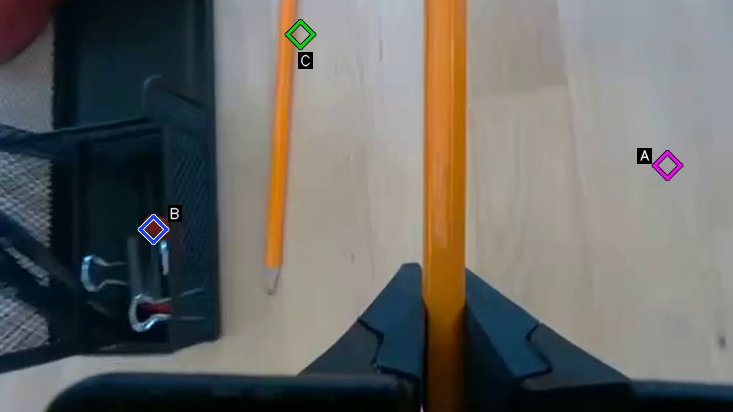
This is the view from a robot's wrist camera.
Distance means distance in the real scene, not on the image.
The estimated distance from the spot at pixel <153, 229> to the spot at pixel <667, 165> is 23.8 cm.
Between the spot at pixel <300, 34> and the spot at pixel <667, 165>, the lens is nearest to the spot at pixel <667, 165>.
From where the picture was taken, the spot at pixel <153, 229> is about 22.8 cm away.
